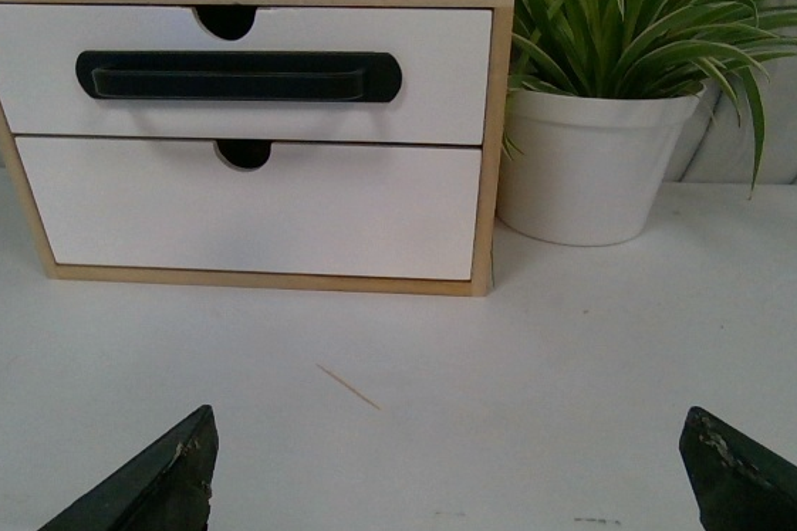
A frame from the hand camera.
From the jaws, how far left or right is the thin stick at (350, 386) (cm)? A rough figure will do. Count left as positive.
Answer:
+3
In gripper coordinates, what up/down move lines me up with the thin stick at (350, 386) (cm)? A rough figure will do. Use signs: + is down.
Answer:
+15
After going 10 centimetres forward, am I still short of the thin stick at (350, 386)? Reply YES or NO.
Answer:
YES
